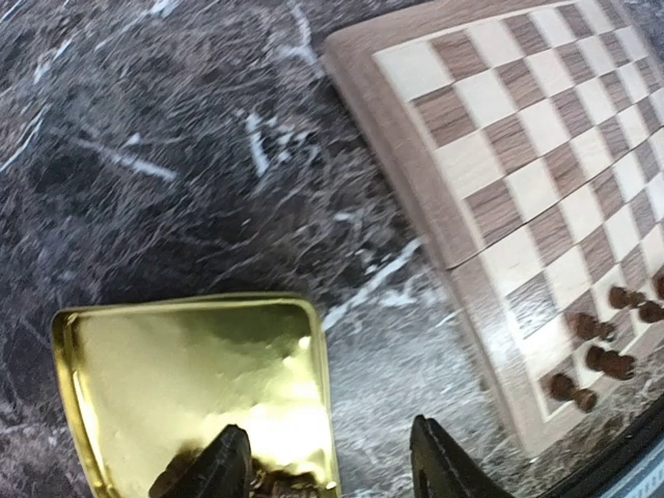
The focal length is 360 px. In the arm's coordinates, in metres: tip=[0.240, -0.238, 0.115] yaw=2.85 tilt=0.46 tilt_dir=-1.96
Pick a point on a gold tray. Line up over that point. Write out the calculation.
Gold tray: pixel (158, 376)
Going straight down, the gripper lands at: (321, 355)
Error right in the picture ≈ -0.100 m
Error up in the picture ≈ -0.015 m
Picture right, in the arm's axes = (cos(yaw), sin(yaw)) = (cos(2.85), sin(2.85)) = (-0.958, 0.287)
Picture up, in the arm's axes = (-sin(yaw), cos(yaw)) = (-0.287, -0.958)
Move = error right × picture right + error up × picture up = -0.100 × (-0.958, 0.287) + (-0.015) × (-0.287, -0.958) = (0.100, -0.014) m
Goal = tip + move = (0.240, -0.238) + (0.100, -0.014) = (0.340, -0.252) m
Distance to move = √(0.100² + (-0.014)²) = 0.101 m
Lined up already (within 0.02 m)? 0.101 ≥ 0.02, so no
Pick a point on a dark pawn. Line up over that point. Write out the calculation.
Dark pawn: pixel (618, 367)
Going straight down, the gripper lands at: (321, 355)
Error right in the picture ≈ 0.168 m
Error up in the picture ≈ -0.014 m
Picture right, in the arm's axes = (cos(yaw), sin(yaw)) = (cos(2.85), sin(2.85)) = (-0.958, 0.287)
Picture up, in the arm's axes = (-sin(yaw), cos(yaw)) = (-0.287, -0.958)
Move = error right × picture right + error up × picture up = 0.168 × (-0.958, 0.287) + (-0.014) × (-0.287, -0.958) = (-0.157, 0.062) m
Goal = tip + move = (0.240, -0.238) + (-0.157, 0.062) = (0.083, -0.176) m
Distance to move = √((-0.157)² + 0.062²) = 0.169 m
Lined up already (within 0.02 m)? 0.169 ≥ 0.02, so no
